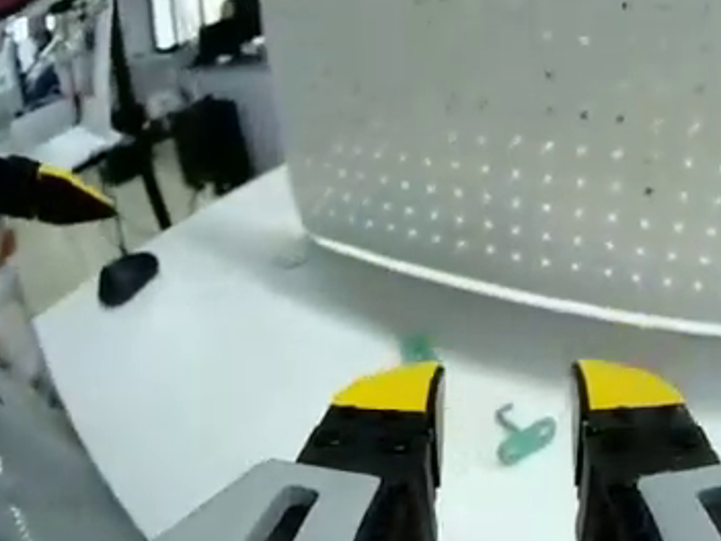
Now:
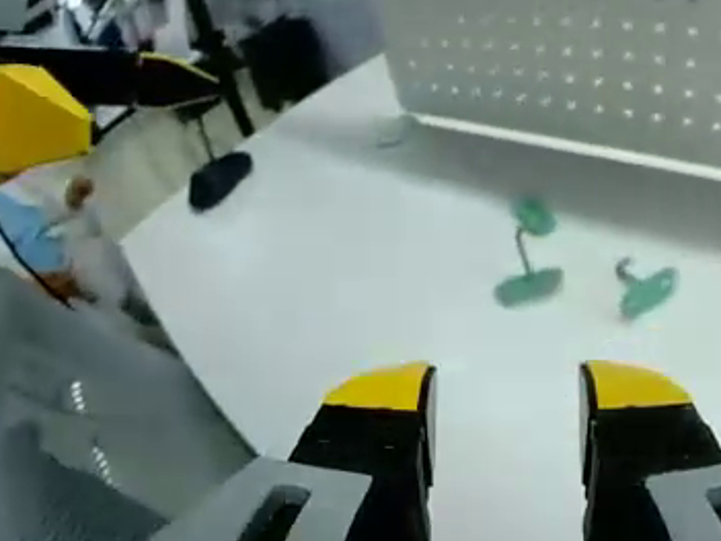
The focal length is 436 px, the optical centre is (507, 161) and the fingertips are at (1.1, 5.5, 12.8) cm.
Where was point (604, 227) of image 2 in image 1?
[486, 371]
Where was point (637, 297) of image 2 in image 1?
[517, 444]
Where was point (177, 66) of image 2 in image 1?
[73, 185]
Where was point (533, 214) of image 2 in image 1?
[417, 356]
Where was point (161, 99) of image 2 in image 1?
[58, 218]
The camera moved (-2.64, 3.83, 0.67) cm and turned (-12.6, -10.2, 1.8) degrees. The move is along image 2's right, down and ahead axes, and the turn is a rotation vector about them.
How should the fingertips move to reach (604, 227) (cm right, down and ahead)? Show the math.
Match in image 1: (486, 371)
Lens distortion: too large to triangulate
Depth ≈ 32.4 cm
Right of the camera ≈ 7.4 cm
Down from the camera ≈ 5.0 cm
Offset = (right, down, depth) − fingertips = (7.4, 5.0, 32.4) − (1.1, 5.5, 12.8) = (6.3, -0.5, 19.6) cm
If I closed now, would that point be between the fingertips? no
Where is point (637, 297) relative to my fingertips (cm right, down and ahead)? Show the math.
Match in image 1: (517, 444)
Lens distortion: too large to triangulate
Depth ≈ 25.0 cm
Right of the camera ≈ 8.0 cm
Down from the camera ≈ 8.3 cm
Offset = (right, down, depth) − fingertips = (8.0, 8.3, 25.0) − (1.1, 5.5, 12.8) = (6.9, 2.8, 12.2) cm
If I closed now, would that point be between the fingertips? no
